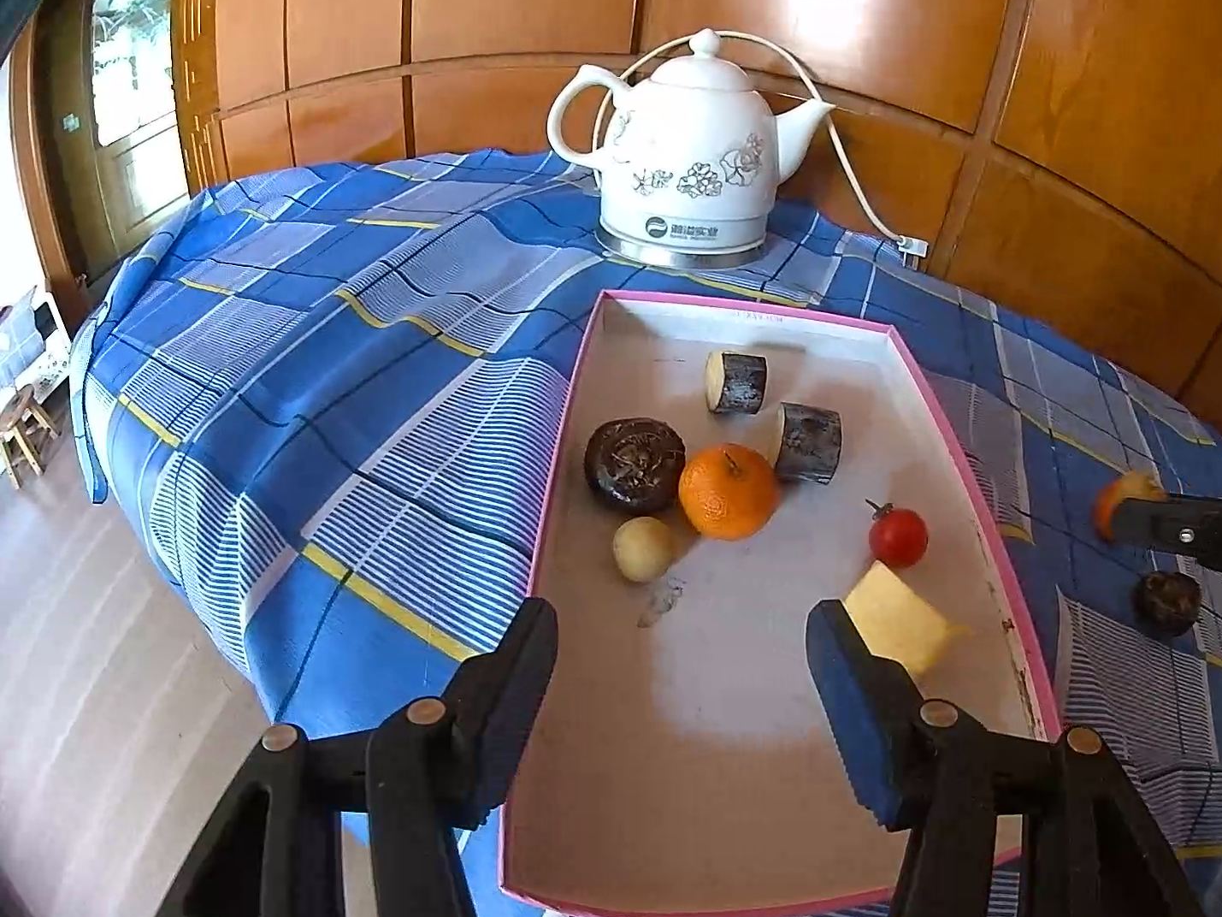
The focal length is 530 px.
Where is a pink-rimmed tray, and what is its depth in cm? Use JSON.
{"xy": [681, 786], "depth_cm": 14.7}
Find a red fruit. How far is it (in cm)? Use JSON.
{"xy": [900, 539], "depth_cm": 20.5}
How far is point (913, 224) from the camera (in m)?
0.489
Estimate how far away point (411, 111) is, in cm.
58.3
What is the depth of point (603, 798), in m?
0.142
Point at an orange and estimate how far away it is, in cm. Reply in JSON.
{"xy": [729, 488], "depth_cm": 19.7}
